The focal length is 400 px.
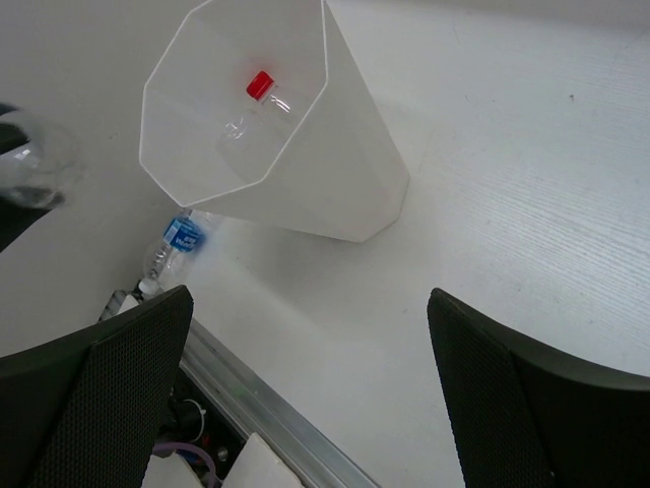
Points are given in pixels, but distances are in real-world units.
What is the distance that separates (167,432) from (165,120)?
0.422 m

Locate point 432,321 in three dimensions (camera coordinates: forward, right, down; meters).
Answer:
(0.144, 0.039, 0.026)

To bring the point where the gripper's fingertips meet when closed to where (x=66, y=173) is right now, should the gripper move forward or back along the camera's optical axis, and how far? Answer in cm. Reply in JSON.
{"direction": "forward", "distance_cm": 14.1}

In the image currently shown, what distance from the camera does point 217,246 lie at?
0.705m

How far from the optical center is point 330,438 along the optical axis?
21.02 inches

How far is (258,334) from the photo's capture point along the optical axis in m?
0.624

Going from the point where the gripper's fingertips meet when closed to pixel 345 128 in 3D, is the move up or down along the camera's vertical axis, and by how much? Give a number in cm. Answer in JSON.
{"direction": "up", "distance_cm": 12.0}

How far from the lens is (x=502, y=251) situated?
47.5 centimetres

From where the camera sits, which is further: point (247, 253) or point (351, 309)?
point (247, 253)

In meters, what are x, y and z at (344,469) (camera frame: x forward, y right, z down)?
(0.519, 0.026, 0.287)

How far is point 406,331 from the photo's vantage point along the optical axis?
20.14 inches

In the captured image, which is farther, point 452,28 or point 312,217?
point 452,28

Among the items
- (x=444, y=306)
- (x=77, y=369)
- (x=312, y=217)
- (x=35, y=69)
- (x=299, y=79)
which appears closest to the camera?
(x=77, y=369)

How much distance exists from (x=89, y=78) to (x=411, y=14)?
496 millimetres

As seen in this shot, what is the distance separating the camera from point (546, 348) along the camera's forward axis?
0.297 ft

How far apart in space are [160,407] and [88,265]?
728mm

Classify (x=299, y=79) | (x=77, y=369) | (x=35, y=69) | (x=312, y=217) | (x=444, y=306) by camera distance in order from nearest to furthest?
(x=77, y=369) < (x=444, y=306) < (x=312, y=217) < (x=299, y=79) < (x=35, y=69)

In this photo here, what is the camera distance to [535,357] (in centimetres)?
8.5

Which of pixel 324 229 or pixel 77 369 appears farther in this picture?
pixel 324 229

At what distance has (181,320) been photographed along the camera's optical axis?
0.457 feet

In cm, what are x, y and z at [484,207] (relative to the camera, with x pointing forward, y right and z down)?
(49.5, 19.9, -5.3)

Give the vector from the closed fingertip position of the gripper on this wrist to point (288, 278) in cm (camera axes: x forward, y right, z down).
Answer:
(46.8, -5.0, 2.7)

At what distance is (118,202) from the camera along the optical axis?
28.33 inches

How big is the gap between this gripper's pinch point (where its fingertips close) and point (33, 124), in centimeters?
23.8

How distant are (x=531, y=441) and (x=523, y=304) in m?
0.422

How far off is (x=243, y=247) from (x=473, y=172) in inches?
15.01
